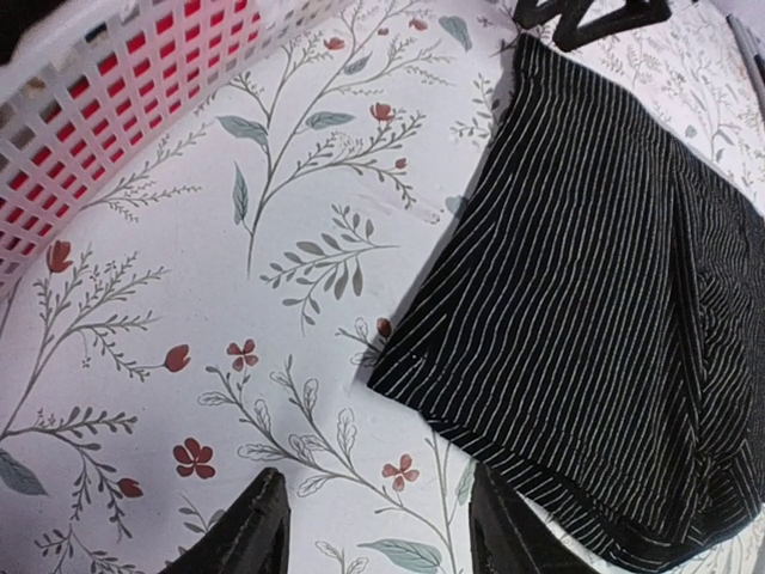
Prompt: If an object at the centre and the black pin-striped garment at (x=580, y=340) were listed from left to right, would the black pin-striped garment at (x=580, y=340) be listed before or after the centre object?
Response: after

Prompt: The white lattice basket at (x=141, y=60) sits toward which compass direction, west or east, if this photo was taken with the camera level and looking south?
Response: east

